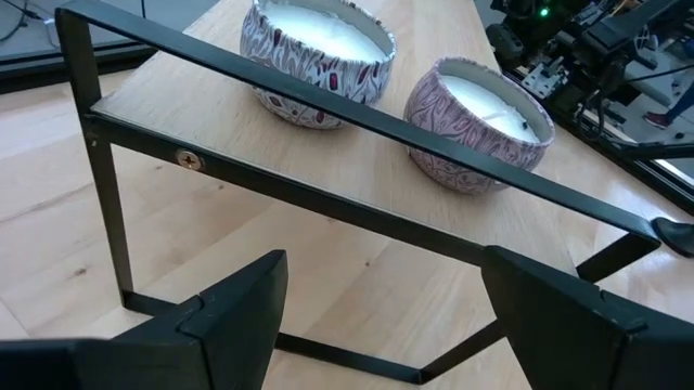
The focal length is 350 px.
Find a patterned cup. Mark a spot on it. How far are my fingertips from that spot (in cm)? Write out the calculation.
Where the fingertips would meet: pixel (382, 259), depth ~ 11.0 cm
Patterned cup: pixel (435, 112), depth ~ 14.0 cm
Ahead = object depth - fingertip depth = 14.0 - 11.0 = 3.0 cm
Right of the fingertips ~ 2.4 cm
Down from the fingertips ~ -5.3 cm
Distance = sqrt(ahead**2 + right**2 + down**2) = sqrt(3.0**2 + 2.4**2 + (-5.3)**2) = 6.5 cm
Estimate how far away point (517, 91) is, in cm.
16.5
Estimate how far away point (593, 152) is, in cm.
63.1
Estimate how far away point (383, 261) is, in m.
0.308
